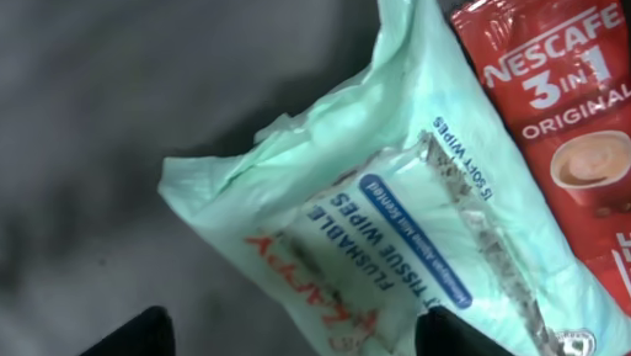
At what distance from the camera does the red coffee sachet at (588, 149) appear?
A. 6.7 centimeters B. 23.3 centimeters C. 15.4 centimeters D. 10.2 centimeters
D.
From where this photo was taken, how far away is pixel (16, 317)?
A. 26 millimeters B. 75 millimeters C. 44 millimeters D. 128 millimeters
D.
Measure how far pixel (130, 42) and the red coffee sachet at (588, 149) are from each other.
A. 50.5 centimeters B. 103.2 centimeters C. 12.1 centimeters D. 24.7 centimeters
C.
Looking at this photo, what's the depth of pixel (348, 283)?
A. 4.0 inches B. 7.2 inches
A.
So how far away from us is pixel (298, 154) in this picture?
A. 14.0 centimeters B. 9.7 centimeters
B.
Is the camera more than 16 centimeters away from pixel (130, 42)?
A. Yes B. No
B.
